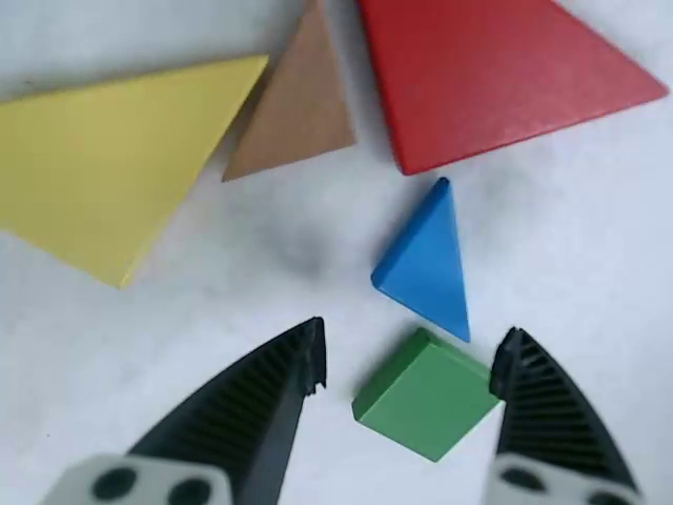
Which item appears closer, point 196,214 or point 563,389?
point 563,389

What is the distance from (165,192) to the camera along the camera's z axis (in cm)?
12.3

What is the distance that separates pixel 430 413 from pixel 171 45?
5.65 inches

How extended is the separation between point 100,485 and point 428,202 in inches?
4.20

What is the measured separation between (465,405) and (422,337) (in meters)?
0.034

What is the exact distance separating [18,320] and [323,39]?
116mm

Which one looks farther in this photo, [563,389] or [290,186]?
[290,186]

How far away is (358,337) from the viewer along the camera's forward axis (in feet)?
0.538

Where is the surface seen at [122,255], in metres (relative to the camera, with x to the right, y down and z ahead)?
(-0.056, 0.003, 0.128)

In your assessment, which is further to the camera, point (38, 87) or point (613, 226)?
point (613, 226)

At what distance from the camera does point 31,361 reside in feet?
0.475

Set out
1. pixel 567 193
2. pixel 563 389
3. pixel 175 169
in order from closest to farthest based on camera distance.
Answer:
1. pixel 563 389
2. pixel 175 169
3. pixel 567 193

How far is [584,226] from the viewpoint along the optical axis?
160 millimetres

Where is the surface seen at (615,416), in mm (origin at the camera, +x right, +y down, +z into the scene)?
(124, 74, 208)

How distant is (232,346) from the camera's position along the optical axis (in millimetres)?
154

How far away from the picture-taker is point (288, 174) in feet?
0.434

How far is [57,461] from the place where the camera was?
16.4cm

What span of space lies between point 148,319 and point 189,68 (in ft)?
0.245

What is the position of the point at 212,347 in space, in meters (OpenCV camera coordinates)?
(-0.038, 0.033, 0.153)

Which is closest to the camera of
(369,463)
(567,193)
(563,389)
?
(563,389)

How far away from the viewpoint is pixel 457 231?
15.2cm

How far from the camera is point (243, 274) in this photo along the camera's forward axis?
0.143m

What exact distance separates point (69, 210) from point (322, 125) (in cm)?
6.7
